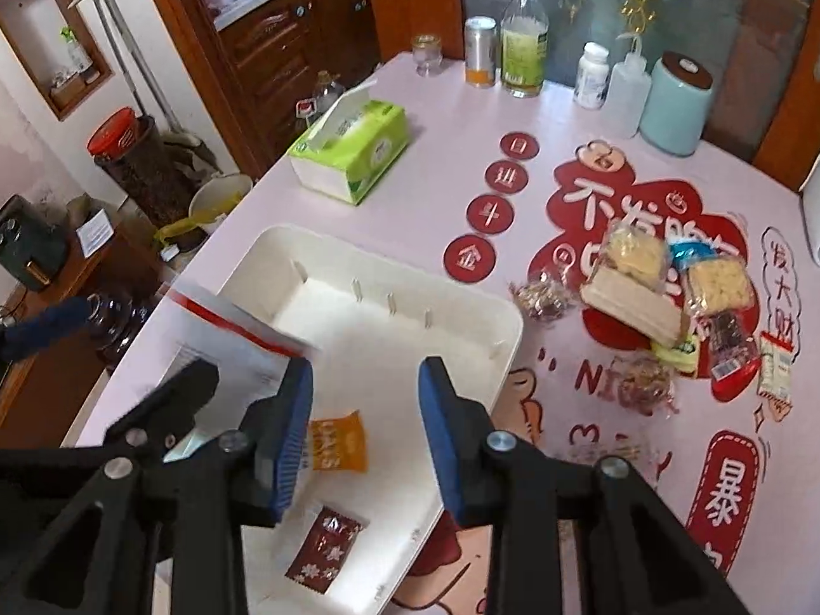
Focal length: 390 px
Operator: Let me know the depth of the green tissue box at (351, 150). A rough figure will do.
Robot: 17 inches.
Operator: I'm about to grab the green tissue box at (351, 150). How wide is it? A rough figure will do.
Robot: 6 inches.
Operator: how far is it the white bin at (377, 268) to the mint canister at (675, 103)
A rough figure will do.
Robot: 19 inches.
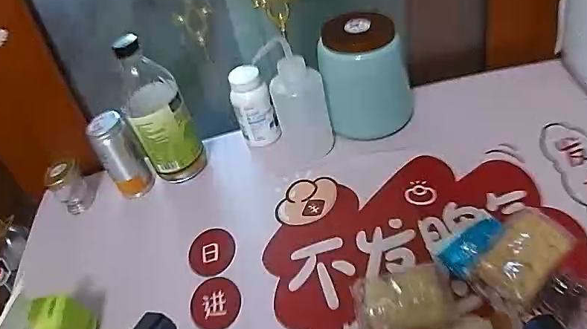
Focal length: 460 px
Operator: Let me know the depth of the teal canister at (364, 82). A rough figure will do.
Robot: 20 inches.
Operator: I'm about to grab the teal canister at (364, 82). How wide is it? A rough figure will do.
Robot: 4 inches.
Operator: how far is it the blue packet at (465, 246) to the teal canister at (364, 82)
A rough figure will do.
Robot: 8 inches.
